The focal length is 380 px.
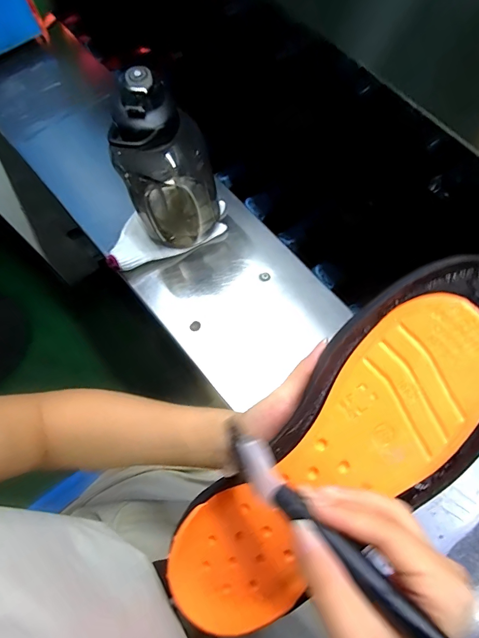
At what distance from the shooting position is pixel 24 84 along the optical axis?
87.8cm

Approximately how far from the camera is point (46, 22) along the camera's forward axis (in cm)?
95.1

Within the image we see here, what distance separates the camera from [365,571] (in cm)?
14.9

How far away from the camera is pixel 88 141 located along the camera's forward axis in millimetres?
807

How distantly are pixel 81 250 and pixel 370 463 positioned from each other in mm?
1173

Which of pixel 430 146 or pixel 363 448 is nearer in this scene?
pixel 363 448

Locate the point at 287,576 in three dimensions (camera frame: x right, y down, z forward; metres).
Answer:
(0.035, 0.187, 0.241)

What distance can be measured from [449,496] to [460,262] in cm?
35.0

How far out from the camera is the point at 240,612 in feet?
0.80

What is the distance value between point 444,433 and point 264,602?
0.584 ft

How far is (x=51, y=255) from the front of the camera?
1201mm

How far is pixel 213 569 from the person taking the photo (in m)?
0.26

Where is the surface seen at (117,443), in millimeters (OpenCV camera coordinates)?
(-99, 106, 309)

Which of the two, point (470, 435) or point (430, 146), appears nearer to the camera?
point (470, 435)

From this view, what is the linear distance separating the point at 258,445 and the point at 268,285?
0.43 metres

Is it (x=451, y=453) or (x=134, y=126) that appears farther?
(x=134, y=126)

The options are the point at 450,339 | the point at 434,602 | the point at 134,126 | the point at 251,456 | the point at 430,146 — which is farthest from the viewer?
the point at 430,146

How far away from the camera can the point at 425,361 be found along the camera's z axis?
0.24 meters

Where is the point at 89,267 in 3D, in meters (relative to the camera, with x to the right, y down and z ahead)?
(-0.463, -0.141, 1.303)

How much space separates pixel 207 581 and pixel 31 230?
110.0 cm

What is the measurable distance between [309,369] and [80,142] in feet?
2.39

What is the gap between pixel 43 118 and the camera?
0.82 m

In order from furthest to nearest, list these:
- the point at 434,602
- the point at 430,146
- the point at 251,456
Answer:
1. the point at 430,146
2. the point at 251,456
3. the point at 434,602
